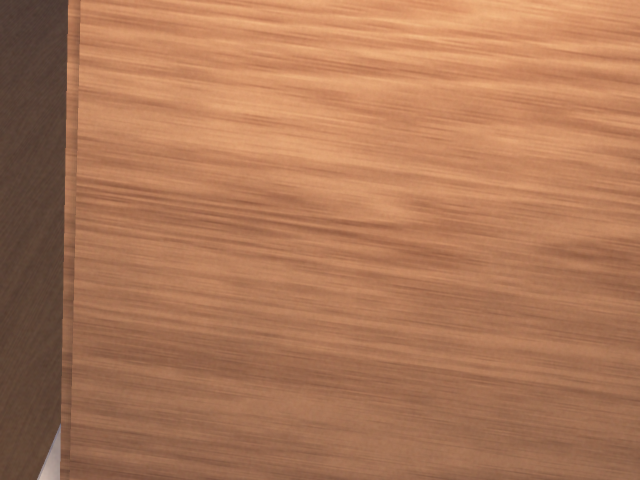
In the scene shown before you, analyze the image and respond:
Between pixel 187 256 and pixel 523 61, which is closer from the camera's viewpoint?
pixel 523 61

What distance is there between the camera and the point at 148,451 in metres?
0.73

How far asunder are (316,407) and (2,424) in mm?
1268

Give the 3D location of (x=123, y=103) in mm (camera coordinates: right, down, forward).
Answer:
(-110, -76, 612)

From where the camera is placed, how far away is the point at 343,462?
0.73 meters

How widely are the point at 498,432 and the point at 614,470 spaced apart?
0.270 ft

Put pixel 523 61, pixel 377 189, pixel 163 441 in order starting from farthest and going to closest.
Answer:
pixel 163 441 > pixel 377 189 > pixel 523 61

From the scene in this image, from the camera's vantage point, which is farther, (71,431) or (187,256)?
(71,431)

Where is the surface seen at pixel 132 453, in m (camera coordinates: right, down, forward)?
(-0.126, 0.144, 0.737)

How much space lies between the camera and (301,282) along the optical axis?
662mm

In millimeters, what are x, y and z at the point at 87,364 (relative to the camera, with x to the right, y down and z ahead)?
(-149, 80, 703)

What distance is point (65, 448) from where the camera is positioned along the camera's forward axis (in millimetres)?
743

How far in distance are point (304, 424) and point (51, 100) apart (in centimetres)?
243.6

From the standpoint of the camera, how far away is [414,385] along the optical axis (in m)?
0.69

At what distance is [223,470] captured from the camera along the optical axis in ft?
2.42

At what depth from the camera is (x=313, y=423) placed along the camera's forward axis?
2.344ft

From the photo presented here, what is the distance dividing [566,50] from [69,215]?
0.30m

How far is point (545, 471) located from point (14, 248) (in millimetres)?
1789

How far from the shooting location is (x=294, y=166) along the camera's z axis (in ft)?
2.05

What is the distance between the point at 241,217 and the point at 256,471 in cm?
19.4

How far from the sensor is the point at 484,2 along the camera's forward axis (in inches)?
22.45

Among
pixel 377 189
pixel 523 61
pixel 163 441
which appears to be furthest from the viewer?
pixel 163 441
